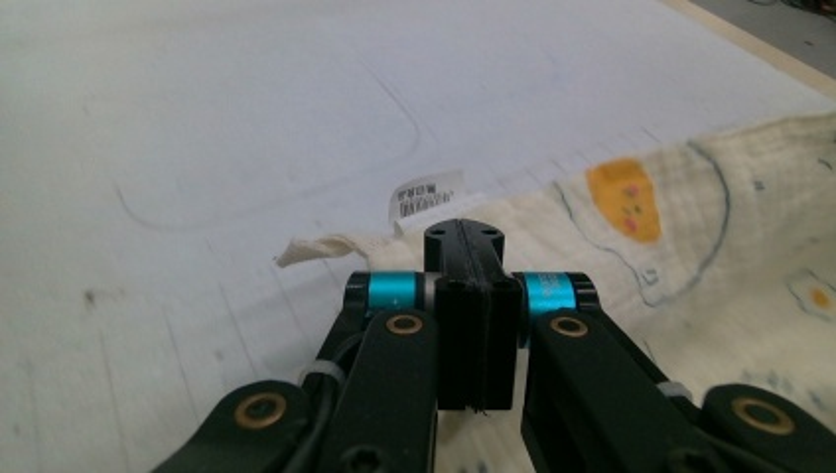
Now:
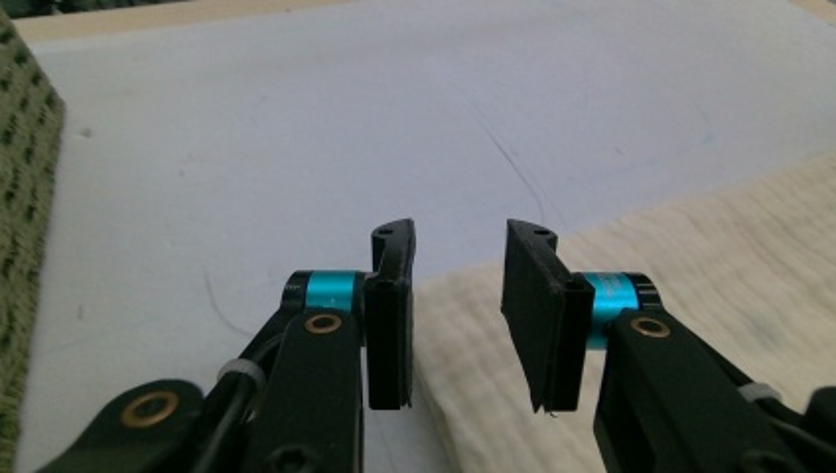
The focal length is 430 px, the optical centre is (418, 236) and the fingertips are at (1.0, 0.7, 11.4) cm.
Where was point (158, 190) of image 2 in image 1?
[64, 125]
